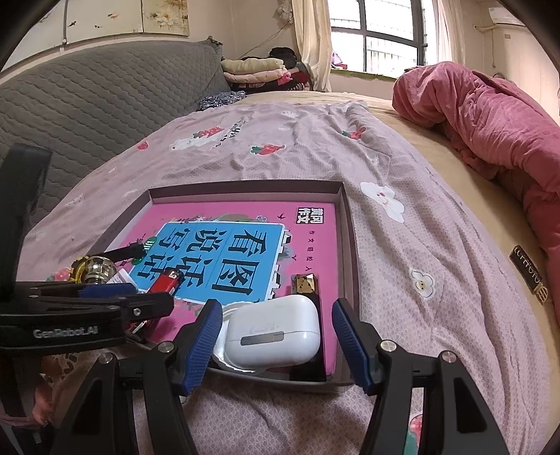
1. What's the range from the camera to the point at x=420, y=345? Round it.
13 cm or so.
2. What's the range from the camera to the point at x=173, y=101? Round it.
97 cm or so.
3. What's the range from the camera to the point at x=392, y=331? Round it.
14 cm or so.
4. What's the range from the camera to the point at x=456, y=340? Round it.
13 cm or so.
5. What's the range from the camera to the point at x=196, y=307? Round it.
17 cm or so.
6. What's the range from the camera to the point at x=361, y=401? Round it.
10 cm or so.
